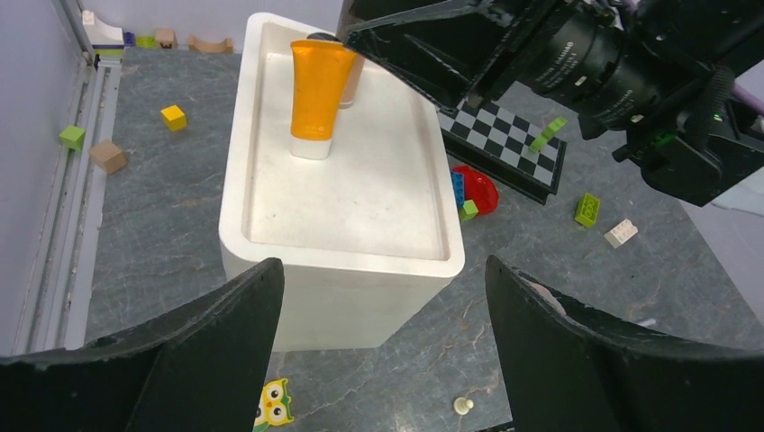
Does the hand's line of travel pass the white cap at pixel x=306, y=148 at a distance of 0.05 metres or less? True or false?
false
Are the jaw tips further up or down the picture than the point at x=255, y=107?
down
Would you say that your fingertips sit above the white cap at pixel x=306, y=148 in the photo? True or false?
false
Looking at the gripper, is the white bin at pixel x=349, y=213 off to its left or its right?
left
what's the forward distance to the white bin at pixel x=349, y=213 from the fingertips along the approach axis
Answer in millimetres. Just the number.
135
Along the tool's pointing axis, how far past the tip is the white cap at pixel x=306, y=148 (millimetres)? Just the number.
181
